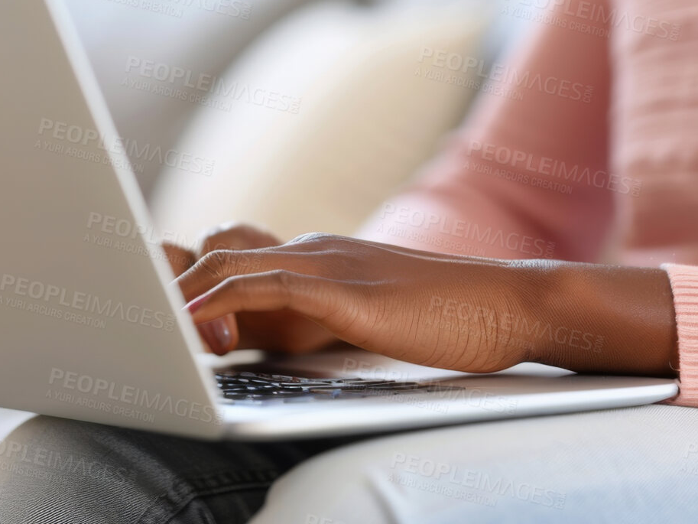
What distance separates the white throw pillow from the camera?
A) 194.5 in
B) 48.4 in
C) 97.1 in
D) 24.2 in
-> B) 48.4 in
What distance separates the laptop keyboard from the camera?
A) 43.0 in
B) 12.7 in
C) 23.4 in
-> C) 23.4 in
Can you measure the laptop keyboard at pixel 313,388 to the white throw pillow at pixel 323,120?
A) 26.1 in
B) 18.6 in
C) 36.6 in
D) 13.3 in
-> A) 26.1 in
